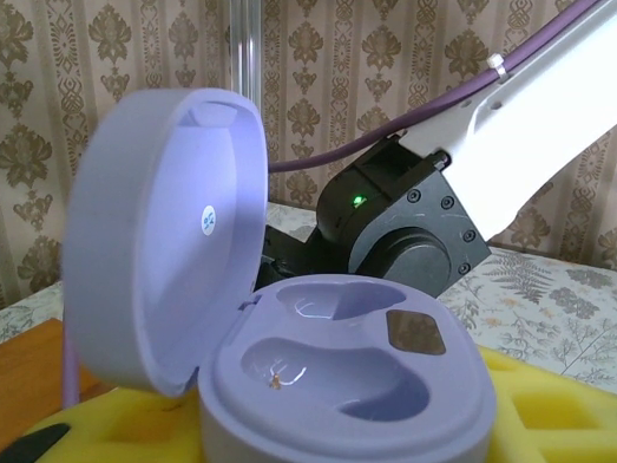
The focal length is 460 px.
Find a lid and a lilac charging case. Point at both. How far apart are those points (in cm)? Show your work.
Lid: at (169, 200), depth ≈ 7.0 cm
Lilac charging case: at (332, 378), depth ≈ 6.7 cm
Difference in the image plane ≈ 3.6 cm
Depth difference = 7.0 − 6.7 = 0.3 cm
Total distance = √(difference in the image plane² + depth difference²) = √(3.6² + 0.3²) = 3.6 cm
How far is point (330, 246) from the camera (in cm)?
23.4
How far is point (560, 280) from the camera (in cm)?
64.4
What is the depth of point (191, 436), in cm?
6.2
